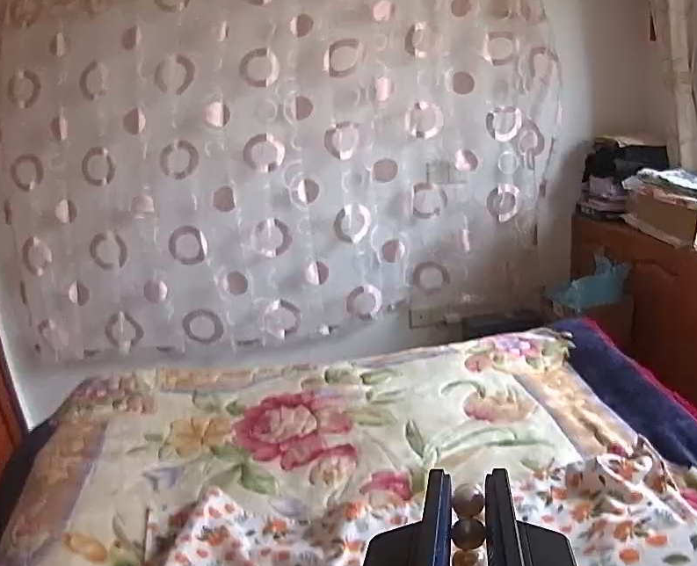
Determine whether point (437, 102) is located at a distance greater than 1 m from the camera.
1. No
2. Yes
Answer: 2
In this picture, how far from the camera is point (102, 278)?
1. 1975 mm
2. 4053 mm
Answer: 1
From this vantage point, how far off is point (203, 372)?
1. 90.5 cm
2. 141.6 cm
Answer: 2
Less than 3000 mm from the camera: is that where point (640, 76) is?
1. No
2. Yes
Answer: 2
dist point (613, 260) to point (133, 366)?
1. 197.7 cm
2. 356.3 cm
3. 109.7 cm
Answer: 1
